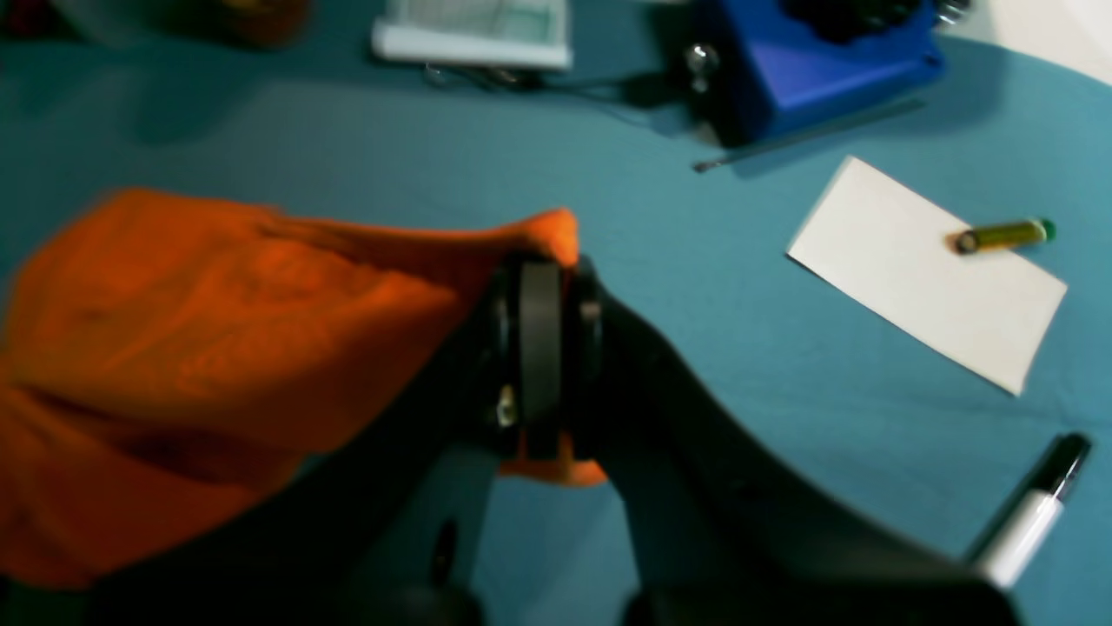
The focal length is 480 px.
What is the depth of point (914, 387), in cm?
25.5
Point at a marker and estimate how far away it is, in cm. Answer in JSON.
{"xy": [1030, 513], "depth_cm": 22.9}
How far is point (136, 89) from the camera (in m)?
0.29
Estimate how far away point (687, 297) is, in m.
0.27
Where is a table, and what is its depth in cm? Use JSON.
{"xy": [738, 349], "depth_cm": 26.1}
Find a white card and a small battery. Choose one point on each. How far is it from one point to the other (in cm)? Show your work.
White card: at (924, 269), depth ≈ 26.9 cm
Small battery: at (999, 235), depth ≈ 26.1 cm
Gap in the image plane ≈ 4.1 cm
Depth gap = 26.9 − 26.1 = 0.8 cm
Total distance = √(gap in the image plane² + depth gap²) = √(4.1² + 0.8²) = 4.2 cm
